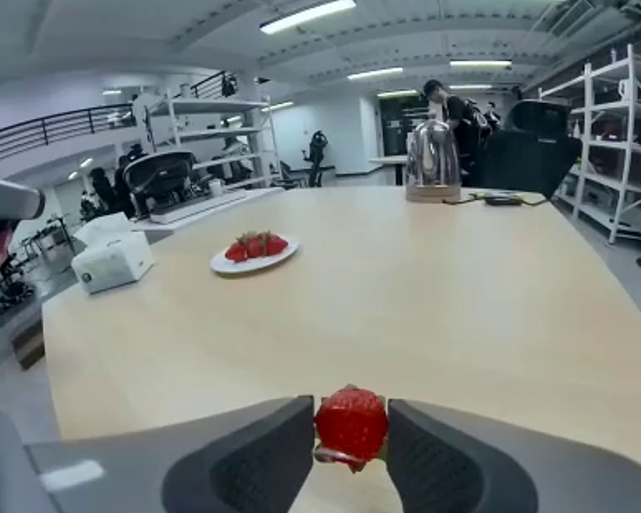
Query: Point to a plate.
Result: (257, 265)
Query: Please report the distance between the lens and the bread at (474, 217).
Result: The camera can't see the bread from here.
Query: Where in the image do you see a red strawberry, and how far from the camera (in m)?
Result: (353, 429), 0.090 metres
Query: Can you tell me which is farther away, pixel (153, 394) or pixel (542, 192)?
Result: Pixel (542, 192).
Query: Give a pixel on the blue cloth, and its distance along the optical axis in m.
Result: No blue cloth in view, so I can't say.
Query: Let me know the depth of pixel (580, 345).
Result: ~0.140 metres.
